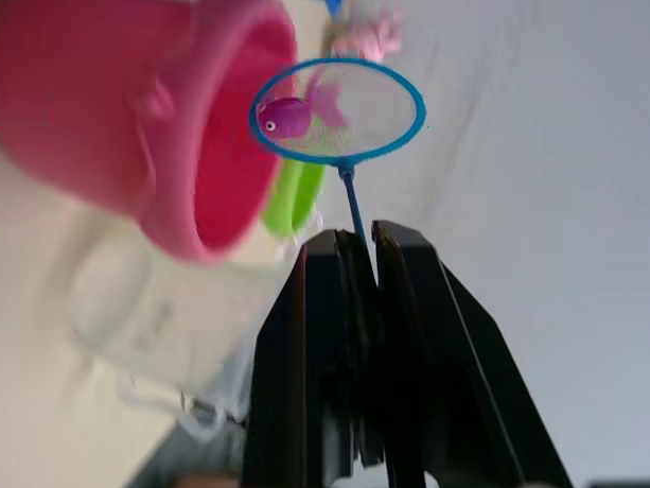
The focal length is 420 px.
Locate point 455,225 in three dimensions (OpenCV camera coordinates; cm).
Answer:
(23.2, -3.4, 74.5)

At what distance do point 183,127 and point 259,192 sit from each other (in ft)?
0.29

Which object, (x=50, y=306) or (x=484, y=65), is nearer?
(x=50, y=306)

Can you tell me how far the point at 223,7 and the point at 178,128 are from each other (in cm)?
4.5

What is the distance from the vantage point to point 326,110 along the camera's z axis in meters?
0.18

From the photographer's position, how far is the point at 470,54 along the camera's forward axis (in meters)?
0.68

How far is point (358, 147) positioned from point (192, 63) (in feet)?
0.24

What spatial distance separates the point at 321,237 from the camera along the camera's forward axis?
0.08 meters

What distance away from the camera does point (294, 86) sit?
18.2cm

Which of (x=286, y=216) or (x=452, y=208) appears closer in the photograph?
(x=286, y=216)

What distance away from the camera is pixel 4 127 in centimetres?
15.8

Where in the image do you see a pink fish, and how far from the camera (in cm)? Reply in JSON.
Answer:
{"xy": [286, 118], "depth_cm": 17.8}

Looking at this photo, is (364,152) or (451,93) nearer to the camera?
(364,152)

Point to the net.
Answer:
[337,108]

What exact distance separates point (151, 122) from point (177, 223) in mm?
37

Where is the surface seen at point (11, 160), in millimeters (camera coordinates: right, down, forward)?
(-130, -34, 171)

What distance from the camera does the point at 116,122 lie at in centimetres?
14.1

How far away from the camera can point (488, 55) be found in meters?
0.68

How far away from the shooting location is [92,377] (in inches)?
11.27
